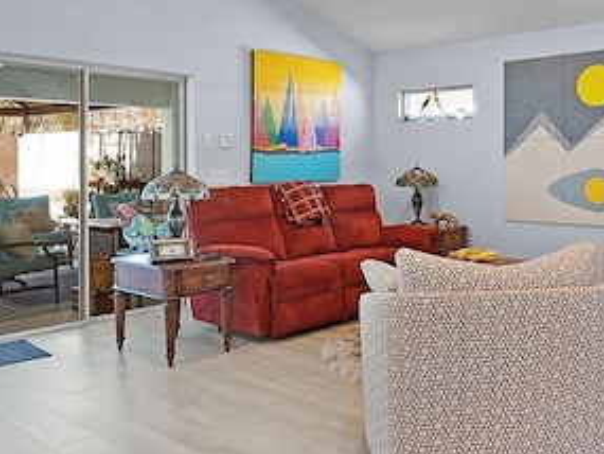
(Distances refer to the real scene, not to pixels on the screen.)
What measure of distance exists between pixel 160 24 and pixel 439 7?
96.4 inches

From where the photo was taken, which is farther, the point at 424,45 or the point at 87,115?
the point at 424,45

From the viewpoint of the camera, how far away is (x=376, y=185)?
297 inches

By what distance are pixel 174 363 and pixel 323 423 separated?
1.40m

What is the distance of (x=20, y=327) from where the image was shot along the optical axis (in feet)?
17.3

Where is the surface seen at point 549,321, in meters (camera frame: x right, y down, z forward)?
(0.88, 0.33, 2.39)

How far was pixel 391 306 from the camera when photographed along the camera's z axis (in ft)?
8.13

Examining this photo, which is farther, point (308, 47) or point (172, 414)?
point (308, 47)

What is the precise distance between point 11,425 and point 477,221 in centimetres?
449

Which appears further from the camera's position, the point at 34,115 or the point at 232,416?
the point at 34,115

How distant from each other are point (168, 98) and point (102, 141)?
68 centimetres

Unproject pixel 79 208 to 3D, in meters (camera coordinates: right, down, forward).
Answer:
(-1.70, -0.15, 5.53)

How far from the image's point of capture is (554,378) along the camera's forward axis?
7.92 feet

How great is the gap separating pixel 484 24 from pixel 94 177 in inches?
144

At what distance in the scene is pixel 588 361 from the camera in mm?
2430

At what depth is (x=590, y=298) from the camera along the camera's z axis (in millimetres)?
2404

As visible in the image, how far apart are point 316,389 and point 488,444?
5.00ft

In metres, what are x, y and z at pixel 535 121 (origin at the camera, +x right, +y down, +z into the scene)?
(2.14, -0.96, 6.07)

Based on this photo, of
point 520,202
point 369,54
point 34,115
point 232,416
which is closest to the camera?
point 232,416

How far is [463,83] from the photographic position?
666 centimetres

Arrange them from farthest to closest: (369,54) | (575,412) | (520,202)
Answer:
(369,54), (520,202), (575,412)

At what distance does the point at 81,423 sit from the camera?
137 inches

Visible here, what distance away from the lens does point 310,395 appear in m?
3.75
